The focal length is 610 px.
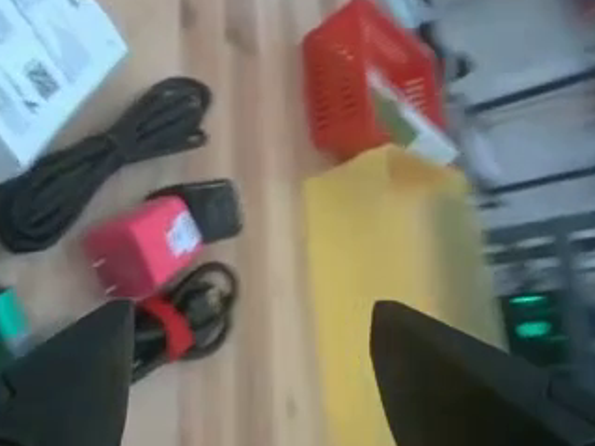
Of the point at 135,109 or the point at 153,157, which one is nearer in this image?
the point at 135,109

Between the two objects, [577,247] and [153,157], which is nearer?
[153,157]

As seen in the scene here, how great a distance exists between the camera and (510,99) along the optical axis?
139.31 inches

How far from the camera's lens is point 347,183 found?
16.45 inches

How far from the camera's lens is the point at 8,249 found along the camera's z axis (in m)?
0.227

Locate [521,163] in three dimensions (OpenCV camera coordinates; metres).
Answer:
(1.160, -0.318, 3.427)

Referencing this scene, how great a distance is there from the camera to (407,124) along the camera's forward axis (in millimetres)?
443

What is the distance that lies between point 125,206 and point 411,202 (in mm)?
330

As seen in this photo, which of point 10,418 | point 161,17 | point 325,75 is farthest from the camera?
point 325,75

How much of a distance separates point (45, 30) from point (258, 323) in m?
0.207

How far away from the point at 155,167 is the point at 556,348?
2.795 meters

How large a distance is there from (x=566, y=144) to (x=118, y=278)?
3.389 meters

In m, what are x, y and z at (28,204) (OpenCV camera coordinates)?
(-0.104, -0.007, 0.221)

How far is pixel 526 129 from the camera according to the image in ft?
11.305

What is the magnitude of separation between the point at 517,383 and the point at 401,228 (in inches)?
19.91

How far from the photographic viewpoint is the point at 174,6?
355 mm

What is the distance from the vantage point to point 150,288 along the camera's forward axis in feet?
0.839

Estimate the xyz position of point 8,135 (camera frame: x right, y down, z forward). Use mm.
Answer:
(-101, -31, 198)

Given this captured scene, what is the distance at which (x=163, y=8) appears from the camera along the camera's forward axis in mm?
346

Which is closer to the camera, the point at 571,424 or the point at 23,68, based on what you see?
the point at 571,424

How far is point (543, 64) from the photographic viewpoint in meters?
3.483

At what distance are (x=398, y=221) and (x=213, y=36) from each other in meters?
0.269

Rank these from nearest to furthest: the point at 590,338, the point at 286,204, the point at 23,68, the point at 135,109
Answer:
1. the point at 23,68
2. the point at 135,109
3. the point at 286,204
4. the point at 590,338
